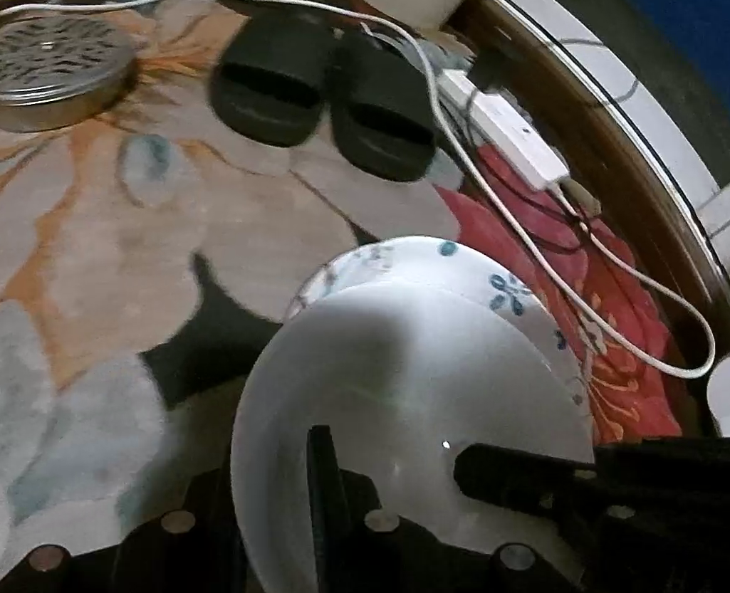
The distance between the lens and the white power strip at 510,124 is forty-eight centimetres.
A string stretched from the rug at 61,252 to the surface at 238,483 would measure twenty-one centimetres.
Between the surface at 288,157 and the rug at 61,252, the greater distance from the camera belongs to the surface at 288,157.
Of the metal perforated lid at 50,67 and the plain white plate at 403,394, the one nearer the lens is the plain white plate.
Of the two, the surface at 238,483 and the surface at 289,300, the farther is the surface at 289,300.
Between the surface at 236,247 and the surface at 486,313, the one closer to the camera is the surface at 486,313.
